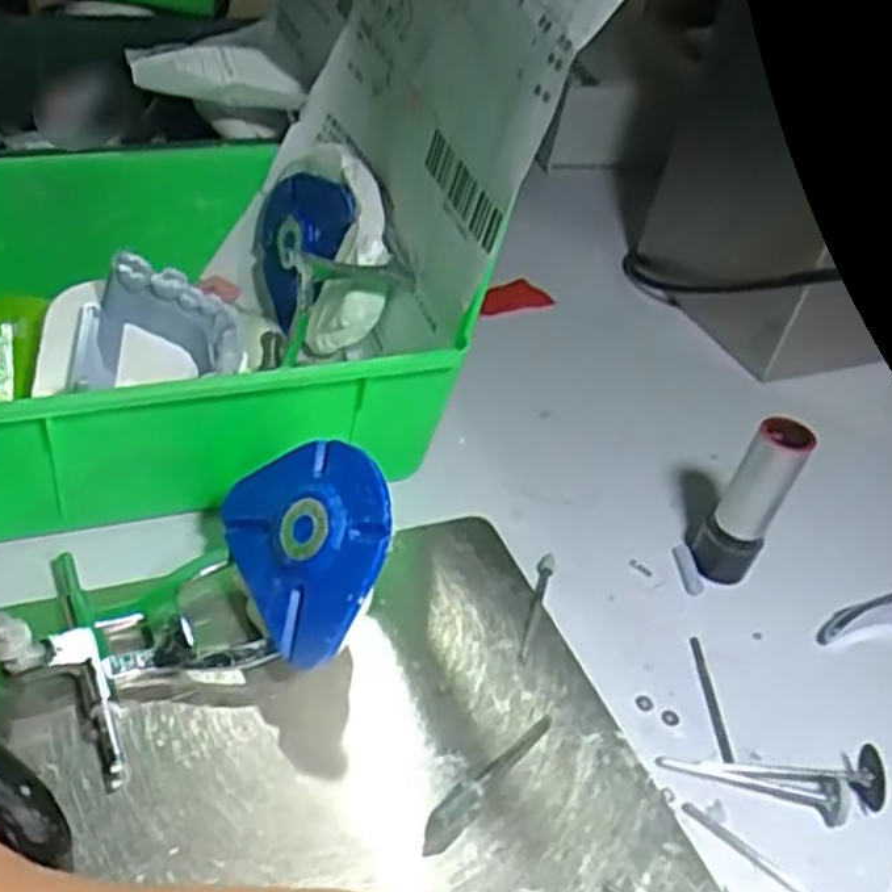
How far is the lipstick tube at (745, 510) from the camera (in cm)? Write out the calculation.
Endpoints: (798, 421), (706, 579)
Physical span: about 5.7 cm
Span in the image = sqrt((798 - 706)^2 + (579 - 421)^2) = 183 px
Focal length: about 930 px
Distance from the camera = focal length * physical span / span in the image = 930 * 5.7 / 183 = 29.0 cm
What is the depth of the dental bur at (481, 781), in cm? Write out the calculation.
Endpoints: (546, 715), (425, 856)
Physical span: about 4.9 cm
Span in the image = sqrt((546 - 425)^2 + (856 - 715)^2) = 186 px
Distance from the camera = focal length * physical span / span in the image = 930 * 4.9 / 186 = 24.5 cm
